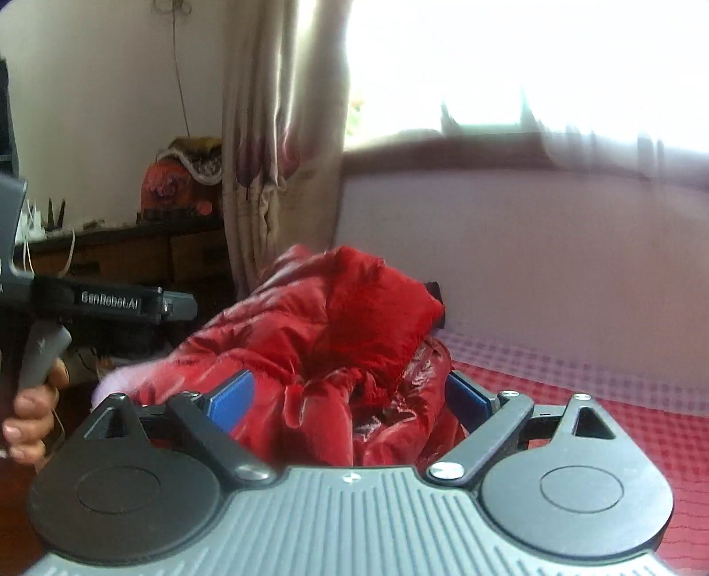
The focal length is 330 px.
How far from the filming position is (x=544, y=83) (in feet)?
1.40

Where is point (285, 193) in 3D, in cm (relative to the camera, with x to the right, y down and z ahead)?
(-17.1, -26.5, 75.2)

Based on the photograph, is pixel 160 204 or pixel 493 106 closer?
pixel 493 106

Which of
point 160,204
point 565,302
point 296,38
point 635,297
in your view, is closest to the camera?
point 635,297

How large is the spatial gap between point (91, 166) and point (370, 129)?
47.57 inches

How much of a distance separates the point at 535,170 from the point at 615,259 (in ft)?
0.60

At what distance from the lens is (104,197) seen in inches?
40.84

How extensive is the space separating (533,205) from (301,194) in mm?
519

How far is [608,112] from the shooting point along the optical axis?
0.33 meters

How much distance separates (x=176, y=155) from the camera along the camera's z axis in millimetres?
902

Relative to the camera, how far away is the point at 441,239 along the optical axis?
571 millimetres

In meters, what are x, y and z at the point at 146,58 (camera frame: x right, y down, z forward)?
(-0.905, -1.059, 0.911)

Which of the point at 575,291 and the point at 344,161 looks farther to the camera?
the point at 344,161

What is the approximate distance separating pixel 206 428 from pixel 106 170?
4.926 feet

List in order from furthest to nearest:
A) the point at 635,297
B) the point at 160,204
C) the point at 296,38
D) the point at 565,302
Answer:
the point at 160,204, the point at 296,38, the point at 565,302, the point at 635,297

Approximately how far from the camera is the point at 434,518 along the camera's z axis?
0.158 feet

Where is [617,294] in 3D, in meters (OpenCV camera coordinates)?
(0.366, -0.013, 0.359)

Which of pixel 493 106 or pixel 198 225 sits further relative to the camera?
pixel 198 225

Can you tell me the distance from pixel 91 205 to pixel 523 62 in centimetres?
155.6

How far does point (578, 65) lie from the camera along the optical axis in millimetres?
369

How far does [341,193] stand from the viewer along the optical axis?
74.6cm

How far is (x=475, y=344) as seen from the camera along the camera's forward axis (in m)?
0.52

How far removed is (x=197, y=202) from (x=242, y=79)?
413mm
